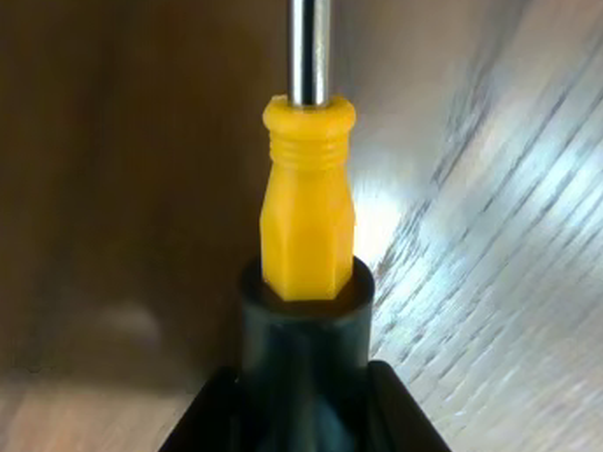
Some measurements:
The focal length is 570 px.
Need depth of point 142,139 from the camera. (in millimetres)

78 millimetres

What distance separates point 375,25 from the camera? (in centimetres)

7.6 centimetres

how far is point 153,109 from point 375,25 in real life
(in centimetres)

3.2 centimetres

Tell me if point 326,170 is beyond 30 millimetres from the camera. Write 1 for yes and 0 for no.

1

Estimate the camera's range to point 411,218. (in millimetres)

91 millimetres

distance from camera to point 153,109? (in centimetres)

7.6 centimetres

